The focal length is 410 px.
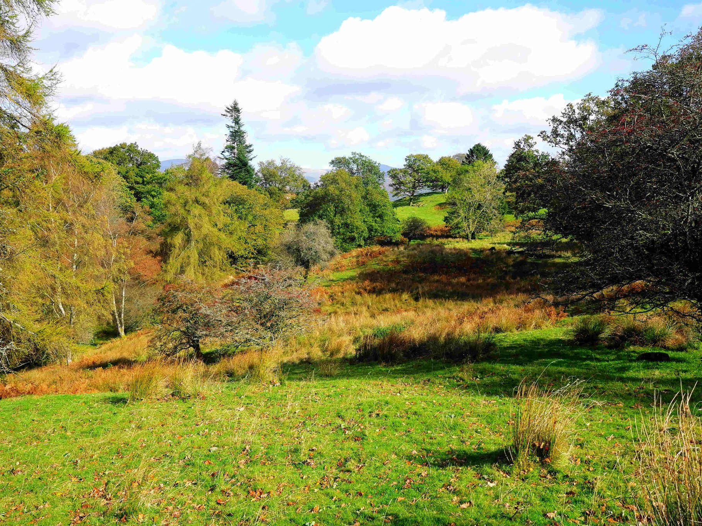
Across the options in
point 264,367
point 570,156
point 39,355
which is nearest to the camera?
point 264,367

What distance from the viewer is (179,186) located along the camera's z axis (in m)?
39.2

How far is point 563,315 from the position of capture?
16.6m

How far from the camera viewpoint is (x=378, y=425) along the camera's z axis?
750 centimetres

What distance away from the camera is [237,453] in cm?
660

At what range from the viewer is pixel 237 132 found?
65597 mm

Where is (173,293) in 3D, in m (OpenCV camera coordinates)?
(-6.82, 1.17, 15.59)

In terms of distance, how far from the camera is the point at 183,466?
6.20 meters

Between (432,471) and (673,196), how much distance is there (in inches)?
288

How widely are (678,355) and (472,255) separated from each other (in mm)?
24607

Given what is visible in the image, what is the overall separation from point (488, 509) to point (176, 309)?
14138 millimetres

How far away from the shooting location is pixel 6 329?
15452 millimetres

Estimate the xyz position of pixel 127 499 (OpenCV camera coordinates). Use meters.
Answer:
(-2.87, 3.05, 5.22)

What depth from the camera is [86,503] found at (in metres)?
5.26

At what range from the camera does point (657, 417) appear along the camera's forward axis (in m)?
6.73

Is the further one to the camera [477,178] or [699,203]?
[477,178]

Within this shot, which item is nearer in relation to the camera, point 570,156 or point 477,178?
point 570,156

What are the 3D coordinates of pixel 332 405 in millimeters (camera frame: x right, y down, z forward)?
(-419, 3097, 8953)

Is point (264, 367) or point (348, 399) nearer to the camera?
point (348, 399)

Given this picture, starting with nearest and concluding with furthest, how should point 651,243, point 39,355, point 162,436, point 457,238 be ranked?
1. point 162,436
2. point 651,243
3. point 39,355
4. point 457,238

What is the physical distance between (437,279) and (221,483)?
25403mm

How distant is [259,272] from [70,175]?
634 inches

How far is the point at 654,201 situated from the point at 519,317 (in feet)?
28.5
